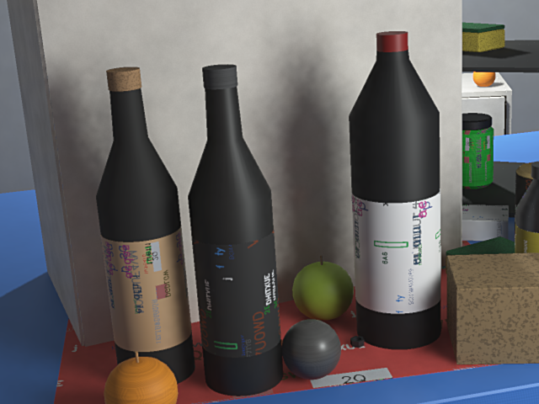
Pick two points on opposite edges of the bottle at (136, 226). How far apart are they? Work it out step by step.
Real size ≈ 7.4 cm
Edges: (100, 230), (180, 222)
Apparent size = √((180 - 100)² + (230 - 222)²) = 80 px
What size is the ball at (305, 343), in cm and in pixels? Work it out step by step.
Real size ≈ 5.5 cm
Edges: (290, 328), (332, 370)
Apparent size = √((332 - 290)² + (370 - 328)²) = 59 px
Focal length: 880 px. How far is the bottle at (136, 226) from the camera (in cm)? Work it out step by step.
Distance = focal length × real size / apparent size = 880 × 7.4 / 80 = 81.4 cm
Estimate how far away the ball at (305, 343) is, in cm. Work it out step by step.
Distance = focal length × real size / apparent size = 880 × 5.5 / 59 = 82.0 cm
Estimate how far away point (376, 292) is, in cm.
87.4
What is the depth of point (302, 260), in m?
1.010
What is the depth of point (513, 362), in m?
0.839
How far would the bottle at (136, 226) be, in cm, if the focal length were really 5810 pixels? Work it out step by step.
Distance = focal length × real size / apparent size = 5810 × 7.4 / 80 = 537.4 cm
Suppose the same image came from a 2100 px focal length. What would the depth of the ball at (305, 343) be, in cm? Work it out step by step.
Distance = focal length × real size / apparent size = 2100 × 5.5 / 59 = 195.8 cm
